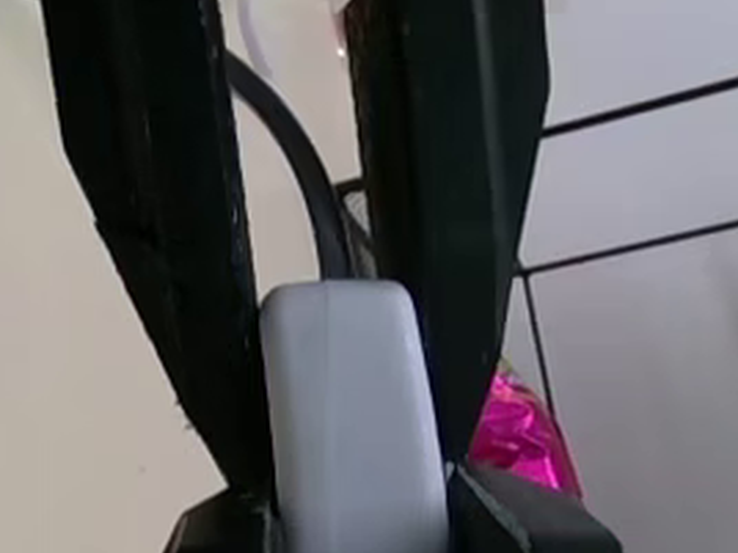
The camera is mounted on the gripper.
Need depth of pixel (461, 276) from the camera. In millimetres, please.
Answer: Roughly 100 millimetres
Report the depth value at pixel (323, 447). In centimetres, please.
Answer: Roughly 8.6 centimetres
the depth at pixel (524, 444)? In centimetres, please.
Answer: Roughly 48.8 centimetres
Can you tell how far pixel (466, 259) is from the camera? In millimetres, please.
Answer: Roughly 100 millimetres
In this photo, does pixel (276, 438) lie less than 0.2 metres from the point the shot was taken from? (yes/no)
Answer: Yes
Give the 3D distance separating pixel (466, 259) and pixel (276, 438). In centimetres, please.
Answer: Roughly 2.5 centimetres
